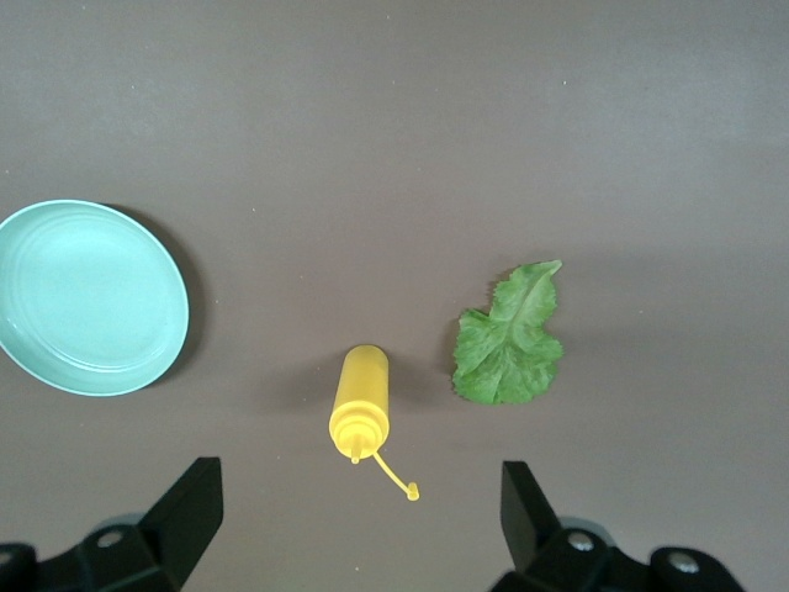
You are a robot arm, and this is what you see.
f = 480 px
Considering the yellow squeeze bottle and the leaf, the object closer to the gripper's fingertips is the yellow squeeze bottle.
With respect to the leaf, the mint green plate located at (94, 305) is positioned to the left in the frame.
The vertical direction in the image that takes the gripper away from the mint green plate located at (94, 305) is down.
